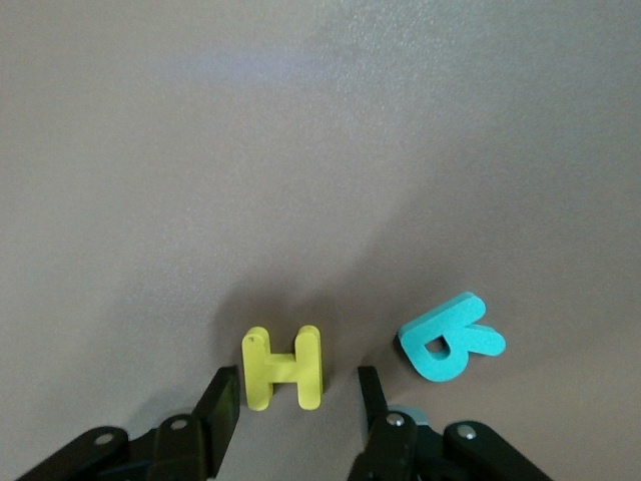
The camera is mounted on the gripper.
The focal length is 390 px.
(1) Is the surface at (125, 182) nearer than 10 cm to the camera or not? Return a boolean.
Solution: False
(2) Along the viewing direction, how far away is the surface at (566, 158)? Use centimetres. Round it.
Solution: 14 cm
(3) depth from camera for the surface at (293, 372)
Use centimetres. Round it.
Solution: 15 cm
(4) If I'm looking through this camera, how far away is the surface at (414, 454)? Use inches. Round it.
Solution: 4 in
